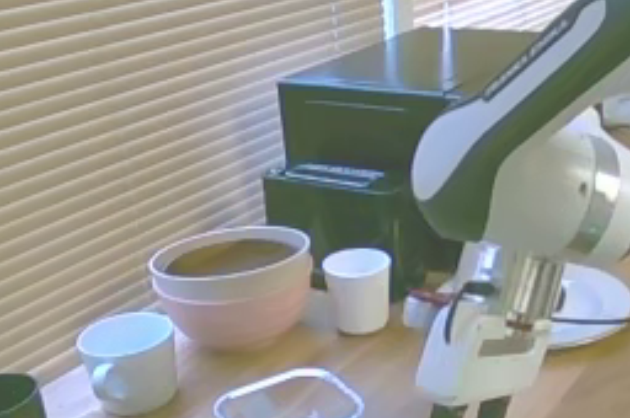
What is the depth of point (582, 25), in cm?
57.1
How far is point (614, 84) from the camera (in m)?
0.566
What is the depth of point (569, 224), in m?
0.689
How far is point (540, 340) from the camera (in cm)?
89.3
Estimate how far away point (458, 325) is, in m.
0.744
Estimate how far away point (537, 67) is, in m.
0.600
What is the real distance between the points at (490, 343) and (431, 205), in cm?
15.7
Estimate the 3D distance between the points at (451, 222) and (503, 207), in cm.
3.7
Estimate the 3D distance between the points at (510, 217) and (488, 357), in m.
0.151
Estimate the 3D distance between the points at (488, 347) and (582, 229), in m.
0.142
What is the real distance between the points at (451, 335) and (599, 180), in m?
0.161
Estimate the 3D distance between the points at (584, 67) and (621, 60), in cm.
2.2
